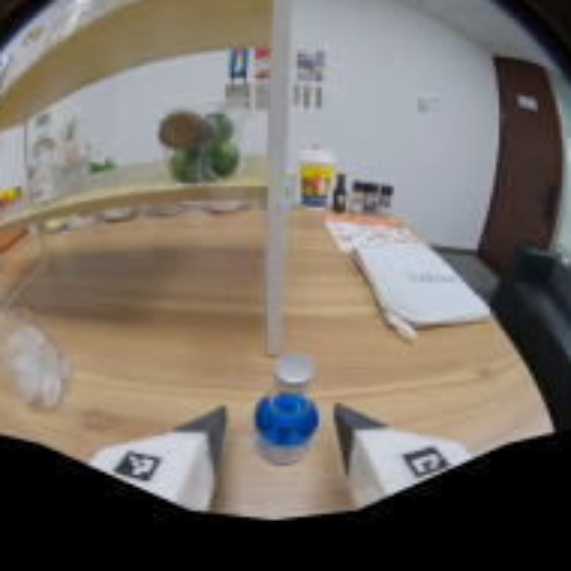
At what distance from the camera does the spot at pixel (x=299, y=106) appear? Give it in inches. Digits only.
62.5
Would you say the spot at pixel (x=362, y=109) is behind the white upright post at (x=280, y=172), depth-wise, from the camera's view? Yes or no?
yes
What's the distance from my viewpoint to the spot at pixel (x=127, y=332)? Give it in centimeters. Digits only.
25.7
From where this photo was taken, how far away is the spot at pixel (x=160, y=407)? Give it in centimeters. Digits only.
18.8
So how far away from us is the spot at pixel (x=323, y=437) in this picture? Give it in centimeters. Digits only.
18.0
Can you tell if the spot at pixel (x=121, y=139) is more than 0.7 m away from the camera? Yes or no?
yes
